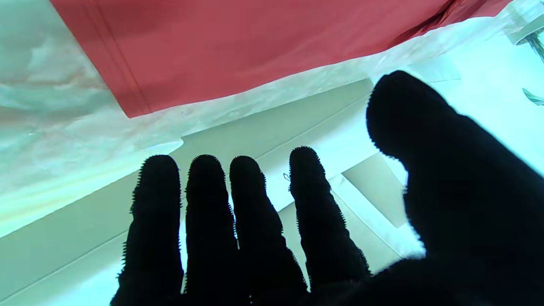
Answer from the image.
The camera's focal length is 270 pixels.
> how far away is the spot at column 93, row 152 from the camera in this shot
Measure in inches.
Around 11.4 in.
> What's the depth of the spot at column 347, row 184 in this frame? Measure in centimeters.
Roughly 44.0 cm.
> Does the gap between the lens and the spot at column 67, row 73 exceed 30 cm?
No.
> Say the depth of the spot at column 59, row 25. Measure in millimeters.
Depth: 146 mm.
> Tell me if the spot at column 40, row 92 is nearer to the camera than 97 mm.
No.
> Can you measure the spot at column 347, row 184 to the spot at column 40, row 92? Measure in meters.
They're about 0.394 m apart.
